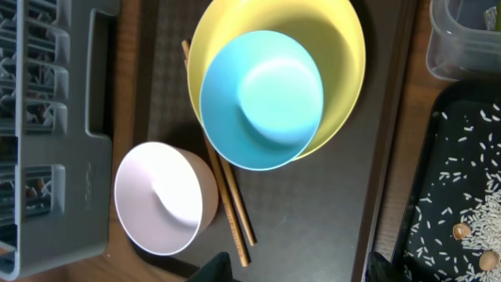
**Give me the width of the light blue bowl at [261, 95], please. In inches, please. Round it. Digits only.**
4

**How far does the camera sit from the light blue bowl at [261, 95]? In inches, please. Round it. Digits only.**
12

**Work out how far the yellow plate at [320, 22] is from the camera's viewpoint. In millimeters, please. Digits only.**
288

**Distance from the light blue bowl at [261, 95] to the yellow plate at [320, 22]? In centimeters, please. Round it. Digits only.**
9

